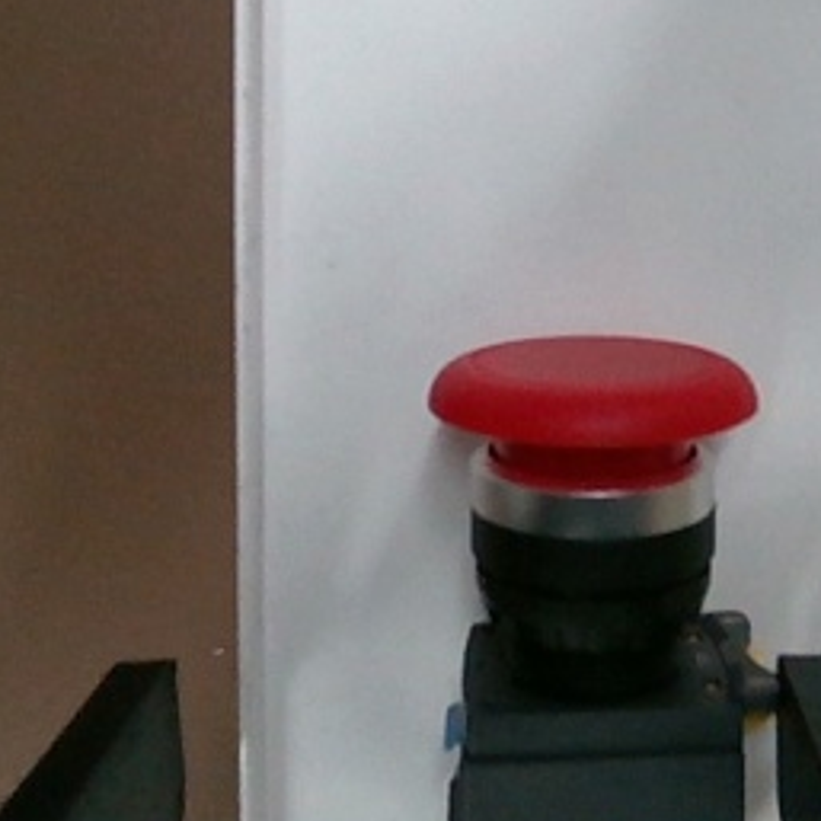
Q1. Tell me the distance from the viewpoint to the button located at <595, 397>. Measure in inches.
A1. about 5.6 in

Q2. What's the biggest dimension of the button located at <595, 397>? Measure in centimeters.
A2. about 3.8 cm

